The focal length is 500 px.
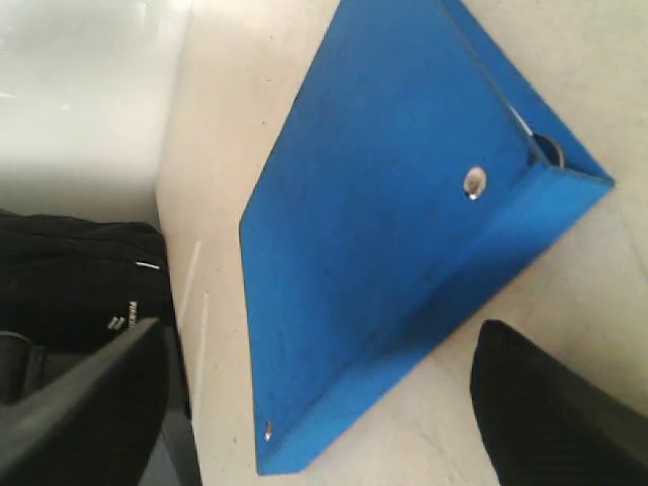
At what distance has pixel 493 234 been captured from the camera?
0.376 feet

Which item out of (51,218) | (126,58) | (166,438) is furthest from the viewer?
(126,58)

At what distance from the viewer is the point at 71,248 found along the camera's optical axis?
0.59 m

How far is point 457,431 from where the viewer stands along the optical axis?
5.76 inches

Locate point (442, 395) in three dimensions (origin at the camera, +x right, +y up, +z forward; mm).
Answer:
(37, -53, 154)

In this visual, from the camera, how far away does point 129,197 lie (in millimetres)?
888

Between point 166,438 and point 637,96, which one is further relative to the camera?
point 166,438

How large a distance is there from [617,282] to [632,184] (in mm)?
22

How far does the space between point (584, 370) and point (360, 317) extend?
0.206 ft

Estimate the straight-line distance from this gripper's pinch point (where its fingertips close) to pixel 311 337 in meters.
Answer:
0.06

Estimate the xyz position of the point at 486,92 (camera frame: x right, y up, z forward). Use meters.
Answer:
(0.039, 0.031, 0.120)

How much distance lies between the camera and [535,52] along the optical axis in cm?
14.1

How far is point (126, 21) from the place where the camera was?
0.76 m

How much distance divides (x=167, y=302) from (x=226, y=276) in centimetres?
22.9

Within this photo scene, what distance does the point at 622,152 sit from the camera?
0.370 ft

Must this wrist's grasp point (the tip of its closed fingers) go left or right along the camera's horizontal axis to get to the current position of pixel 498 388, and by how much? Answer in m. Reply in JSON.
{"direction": "right", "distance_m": 0.037}

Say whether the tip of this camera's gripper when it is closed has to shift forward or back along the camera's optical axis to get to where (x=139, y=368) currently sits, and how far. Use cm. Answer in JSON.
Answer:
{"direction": "back", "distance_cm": 2.0}

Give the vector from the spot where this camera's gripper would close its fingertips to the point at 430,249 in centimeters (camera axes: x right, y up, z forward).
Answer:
(2.8, 2.5, 0.8)

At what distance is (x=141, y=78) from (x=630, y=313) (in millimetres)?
823

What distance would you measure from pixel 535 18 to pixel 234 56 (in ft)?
1.25

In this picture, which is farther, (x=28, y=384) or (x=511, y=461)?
(x=28, y=384)

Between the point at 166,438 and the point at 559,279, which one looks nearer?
the point at 559,279

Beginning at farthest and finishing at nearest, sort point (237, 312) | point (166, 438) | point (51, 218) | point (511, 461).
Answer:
point (51, 218) → point (166, 438) → point (237, 312) → point (511, 461)

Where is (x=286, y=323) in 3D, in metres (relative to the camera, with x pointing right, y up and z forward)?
(-0.015, -0.042, 0.207)

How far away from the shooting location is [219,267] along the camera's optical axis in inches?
16.48

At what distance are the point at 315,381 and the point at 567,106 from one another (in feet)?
0.38

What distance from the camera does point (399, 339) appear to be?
0.474 ft
